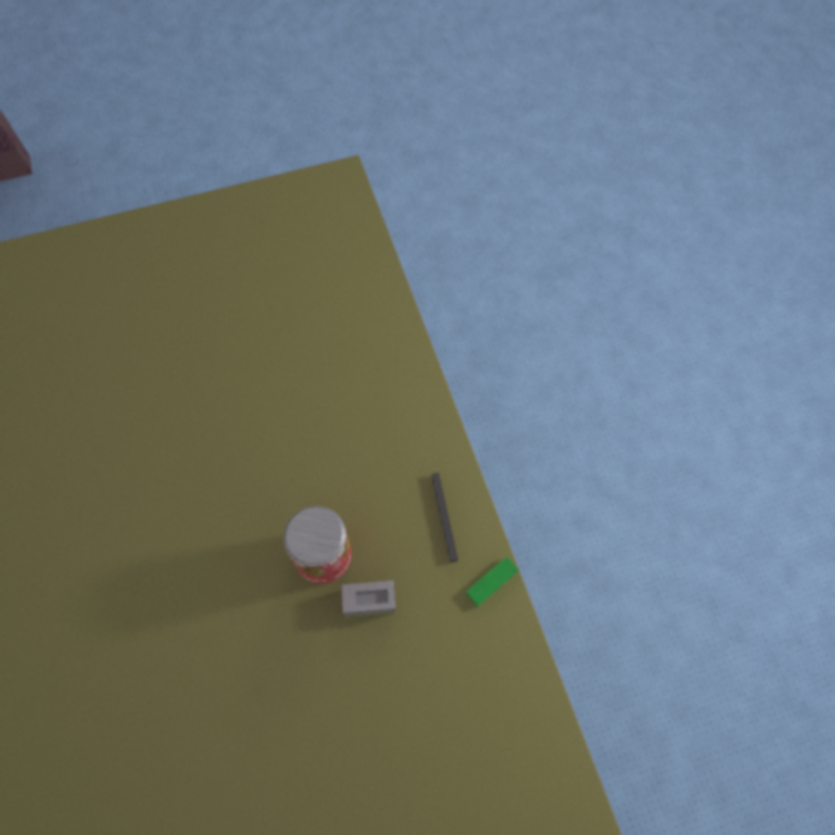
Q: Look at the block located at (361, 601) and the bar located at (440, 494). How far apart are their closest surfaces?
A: 3.2 inches
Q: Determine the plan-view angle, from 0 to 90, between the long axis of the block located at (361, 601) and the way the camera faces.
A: 83°
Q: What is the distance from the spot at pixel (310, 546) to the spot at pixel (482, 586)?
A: 9.2 inches
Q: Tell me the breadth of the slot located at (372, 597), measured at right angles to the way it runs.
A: 0.7 inches
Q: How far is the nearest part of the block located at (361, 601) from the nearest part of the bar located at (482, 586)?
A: 3.6 inches
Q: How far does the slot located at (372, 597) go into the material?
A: 0.3 inches
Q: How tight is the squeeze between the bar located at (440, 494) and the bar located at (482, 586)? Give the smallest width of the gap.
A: 1.5 inches
